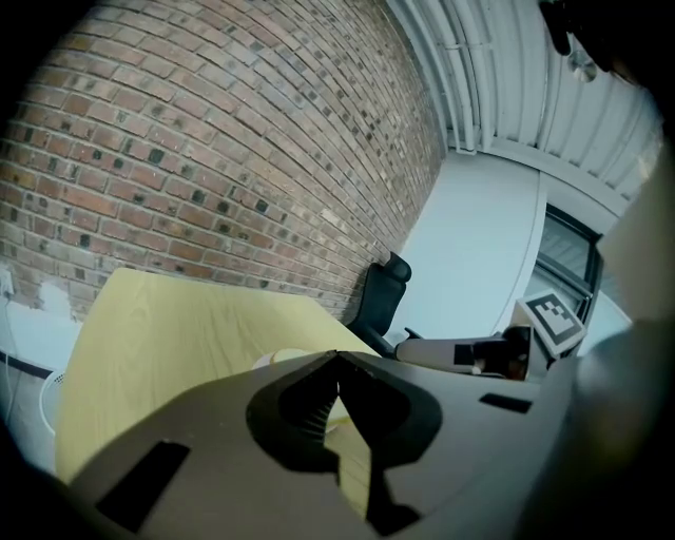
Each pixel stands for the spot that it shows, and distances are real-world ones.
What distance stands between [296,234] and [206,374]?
0.616 meters

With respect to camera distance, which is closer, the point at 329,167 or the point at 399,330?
the point at 329,167

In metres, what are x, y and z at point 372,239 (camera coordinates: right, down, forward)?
(0.256, -0.229, 1.118)

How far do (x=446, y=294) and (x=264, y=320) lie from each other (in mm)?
1441

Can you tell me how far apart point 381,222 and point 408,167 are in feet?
1.646

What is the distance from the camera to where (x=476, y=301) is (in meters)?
1.077

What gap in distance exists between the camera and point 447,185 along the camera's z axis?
1.390 metres

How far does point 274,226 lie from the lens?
0.603 m

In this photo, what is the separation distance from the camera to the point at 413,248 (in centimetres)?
149.0

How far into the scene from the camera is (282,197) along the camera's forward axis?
1.866ft

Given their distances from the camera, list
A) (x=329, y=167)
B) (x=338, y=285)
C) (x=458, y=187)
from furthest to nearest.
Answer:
(x=458, y=187)
(x=338, y=285)
(x=329, y=167)

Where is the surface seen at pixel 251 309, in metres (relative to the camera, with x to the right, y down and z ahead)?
(-0.212, 0.094, 0.363)

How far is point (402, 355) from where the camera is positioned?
5.29 inches

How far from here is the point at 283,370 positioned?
0.244 ft

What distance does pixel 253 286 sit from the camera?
652 mm

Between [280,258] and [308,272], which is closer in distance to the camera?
[280,258]

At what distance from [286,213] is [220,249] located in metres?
0.287
